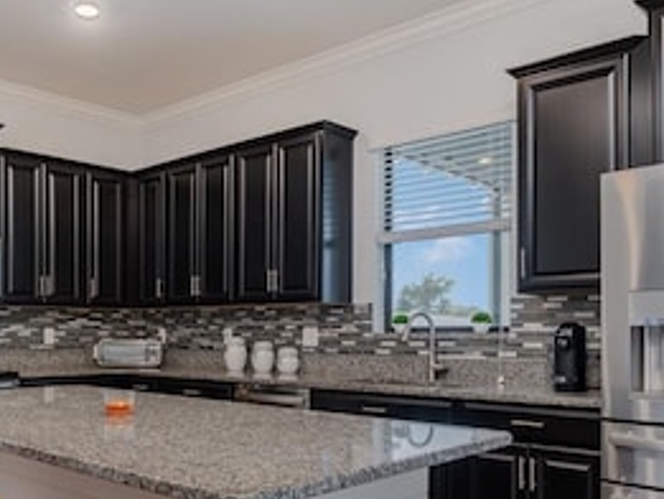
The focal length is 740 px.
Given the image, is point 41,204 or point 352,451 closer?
point 352,451

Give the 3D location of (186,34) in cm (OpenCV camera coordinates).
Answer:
(-92, -130, 467)

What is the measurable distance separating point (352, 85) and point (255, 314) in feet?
5.70

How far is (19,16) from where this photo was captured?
4321 mm

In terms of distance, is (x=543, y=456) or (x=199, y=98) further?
(x=199, y=98)

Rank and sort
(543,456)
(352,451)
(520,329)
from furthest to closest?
(520,329)
(543,456)
(352,451)

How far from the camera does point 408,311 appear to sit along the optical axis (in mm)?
4618

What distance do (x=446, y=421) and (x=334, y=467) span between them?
2119 millimetres

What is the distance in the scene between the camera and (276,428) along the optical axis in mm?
2123

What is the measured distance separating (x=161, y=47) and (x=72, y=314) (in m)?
2.26

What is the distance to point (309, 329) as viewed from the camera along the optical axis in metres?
5.00

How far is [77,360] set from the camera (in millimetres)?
5753

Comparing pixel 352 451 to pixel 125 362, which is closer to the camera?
pixel 352 451

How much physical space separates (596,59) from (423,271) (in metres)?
1.53

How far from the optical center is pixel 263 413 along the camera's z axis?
2.48 meters

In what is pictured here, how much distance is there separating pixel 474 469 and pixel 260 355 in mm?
2044

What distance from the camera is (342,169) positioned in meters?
4.80

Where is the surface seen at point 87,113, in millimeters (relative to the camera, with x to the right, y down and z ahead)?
(-2021, -1092, 6044)

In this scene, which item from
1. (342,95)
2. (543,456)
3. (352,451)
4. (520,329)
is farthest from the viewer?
(342,95)

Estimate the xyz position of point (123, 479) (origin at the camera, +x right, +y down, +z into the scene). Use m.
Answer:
(-0.44, 0.48, 1.45)

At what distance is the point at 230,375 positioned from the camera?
5024 mm

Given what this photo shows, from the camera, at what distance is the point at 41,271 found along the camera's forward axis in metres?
5.19

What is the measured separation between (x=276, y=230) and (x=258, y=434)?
9.39 ft
